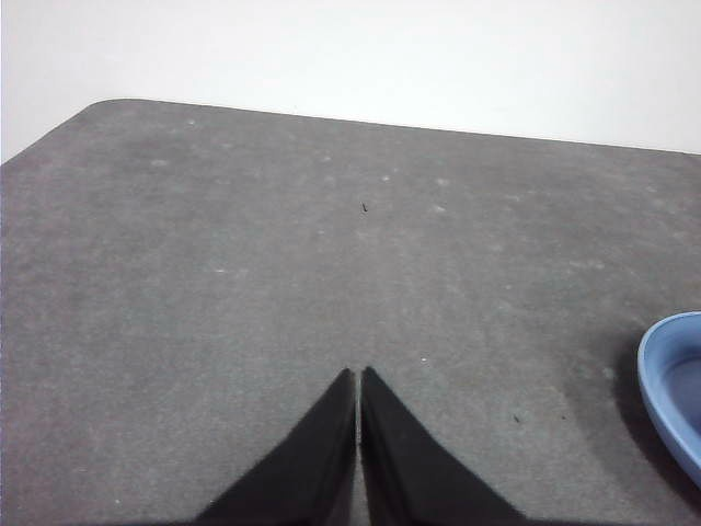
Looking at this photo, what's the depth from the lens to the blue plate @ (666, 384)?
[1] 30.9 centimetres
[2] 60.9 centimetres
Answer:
1
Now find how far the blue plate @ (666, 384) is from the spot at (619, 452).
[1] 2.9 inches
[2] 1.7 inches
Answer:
1
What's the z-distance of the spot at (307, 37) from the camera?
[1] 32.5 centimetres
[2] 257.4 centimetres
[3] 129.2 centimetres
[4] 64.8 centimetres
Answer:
4
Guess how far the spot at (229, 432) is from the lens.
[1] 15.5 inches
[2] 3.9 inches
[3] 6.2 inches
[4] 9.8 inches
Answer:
4
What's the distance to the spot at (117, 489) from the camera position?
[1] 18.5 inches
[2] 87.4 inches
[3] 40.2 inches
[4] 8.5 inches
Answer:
4
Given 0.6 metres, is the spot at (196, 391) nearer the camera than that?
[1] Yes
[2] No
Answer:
1
